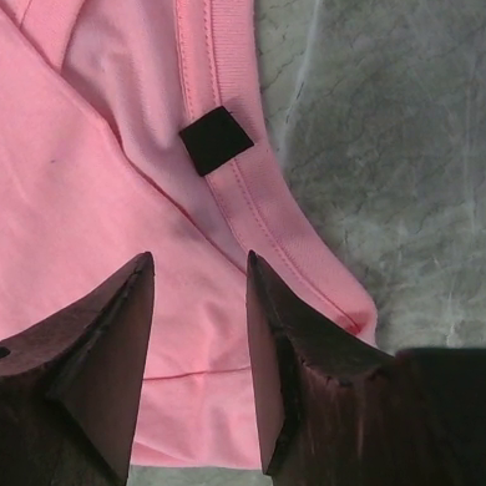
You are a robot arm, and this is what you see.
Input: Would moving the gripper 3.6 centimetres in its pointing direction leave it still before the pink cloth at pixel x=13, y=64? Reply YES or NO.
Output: YES.
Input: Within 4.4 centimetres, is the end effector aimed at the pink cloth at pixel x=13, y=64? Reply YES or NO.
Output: NO.
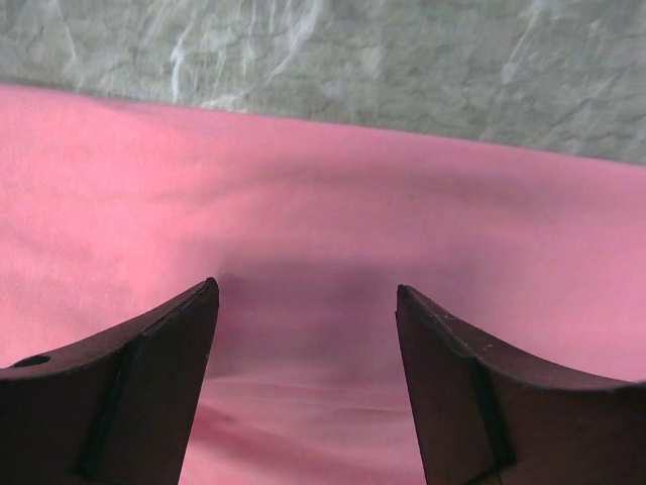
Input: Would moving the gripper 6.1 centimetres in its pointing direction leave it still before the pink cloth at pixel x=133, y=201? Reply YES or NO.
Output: NO.
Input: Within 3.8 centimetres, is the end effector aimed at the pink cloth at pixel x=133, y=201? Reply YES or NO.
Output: NO.
